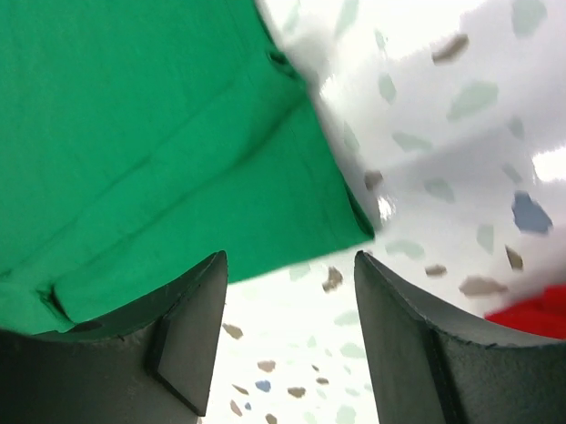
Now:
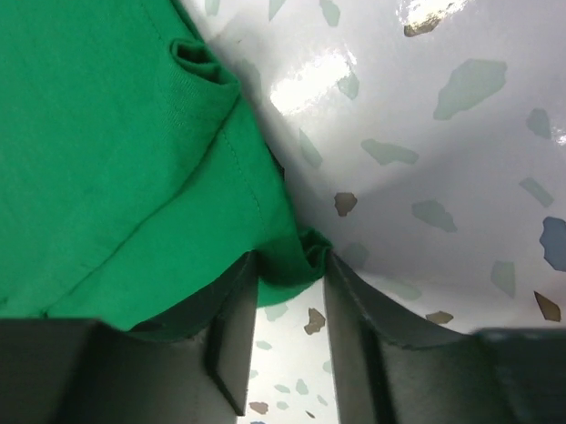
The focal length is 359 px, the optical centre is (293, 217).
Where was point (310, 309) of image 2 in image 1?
[330, 268]
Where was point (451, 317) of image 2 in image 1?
[445, 269]
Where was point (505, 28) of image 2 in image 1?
[498, 63]
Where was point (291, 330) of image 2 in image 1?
[310, 289]
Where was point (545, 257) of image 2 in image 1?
[514, 221]
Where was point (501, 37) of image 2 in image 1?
[496, 69]
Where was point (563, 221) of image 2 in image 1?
[528, 193]
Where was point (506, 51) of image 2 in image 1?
[498, 78]
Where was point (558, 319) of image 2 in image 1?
[521, 268]
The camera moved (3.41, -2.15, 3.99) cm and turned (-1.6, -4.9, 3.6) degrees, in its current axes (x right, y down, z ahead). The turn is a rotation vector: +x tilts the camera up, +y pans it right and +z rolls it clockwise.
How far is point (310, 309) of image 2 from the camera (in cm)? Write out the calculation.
In image 1: (330, 268)
Lens distortion: small
Without the rotation = (330, 268) rotated by (1.6, 4.9, -3.6) degrees = (364, 255)
Disparity in x = 364 - 310 = 54 px
Pixels from centre = 364 - 293 = 71 px
Depth = (focal length · move right - pixels from centre · move ahead) / disparity = (359 · 3.41 - 71 · 3.99) / 54 = (1224.19 - 283.29) / 54 = 940.9 / 54 = 17.4 cm
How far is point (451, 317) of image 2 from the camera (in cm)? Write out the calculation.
In image 1: (445, 269)
Lens distortion: small
Without the rotation = (445, 269) rotated by (1.6, 4.9, -3.6) degrees = (485, 250)
Disparity in y = 250 - 317 = -67 px
Pixels from centre = 250 - 217 = 33 px
Depth = (focal length · move down - pixels from centre · move ahead) / disparity = (359 · (-2.15) - 33 · 3.99) / (-67) = (-771.85 - 131.67) / (-67) = -903.52 / (-67) = 13.5 cm
